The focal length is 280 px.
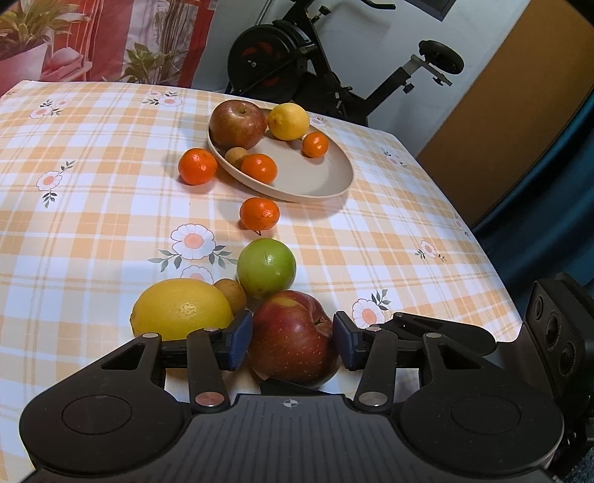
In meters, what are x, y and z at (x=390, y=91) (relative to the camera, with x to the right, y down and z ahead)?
(0.422, -0.680, 0.981)

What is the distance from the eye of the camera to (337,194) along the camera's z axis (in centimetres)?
30.3

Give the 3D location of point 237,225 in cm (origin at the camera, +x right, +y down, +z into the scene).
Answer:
(-5.1, -2.5, 25.9)

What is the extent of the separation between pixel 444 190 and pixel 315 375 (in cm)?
90.4

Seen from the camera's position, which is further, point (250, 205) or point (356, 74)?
point (356, 74)

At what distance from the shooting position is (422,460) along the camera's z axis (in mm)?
39

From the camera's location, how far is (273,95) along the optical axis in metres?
1.25

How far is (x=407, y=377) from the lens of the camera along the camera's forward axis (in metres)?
0.23

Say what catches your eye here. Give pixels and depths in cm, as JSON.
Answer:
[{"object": "checked tablecloth", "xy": [93, 208], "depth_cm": 20.4}, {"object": "green apple", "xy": [266, 268], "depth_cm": 19.5}, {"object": "lemon", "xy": [182, 309], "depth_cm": 14.2}]

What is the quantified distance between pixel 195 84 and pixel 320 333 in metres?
1.60

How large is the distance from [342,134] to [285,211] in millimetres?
287

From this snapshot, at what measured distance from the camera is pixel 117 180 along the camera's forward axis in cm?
23.2

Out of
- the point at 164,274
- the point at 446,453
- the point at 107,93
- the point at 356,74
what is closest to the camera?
the point at 446,453

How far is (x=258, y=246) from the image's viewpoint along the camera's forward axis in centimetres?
20.3

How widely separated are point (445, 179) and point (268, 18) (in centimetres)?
134.9

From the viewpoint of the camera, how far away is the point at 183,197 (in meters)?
0.25

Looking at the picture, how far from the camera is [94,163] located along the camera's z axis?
232 millimetres

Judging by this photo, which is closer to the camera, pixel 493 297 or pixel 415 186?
pixel 493 297
